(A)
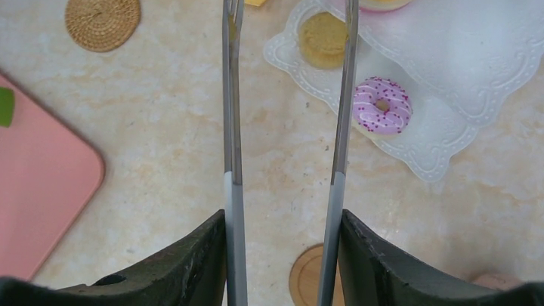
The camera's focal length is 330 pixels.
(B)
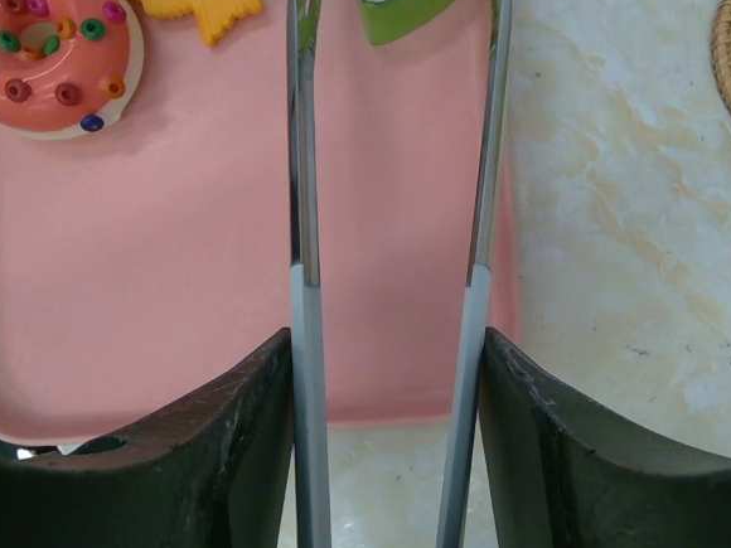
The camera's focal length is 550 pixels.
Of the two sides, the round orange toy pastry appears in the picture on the left.
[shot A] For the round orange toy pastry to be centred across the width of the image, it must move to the left.
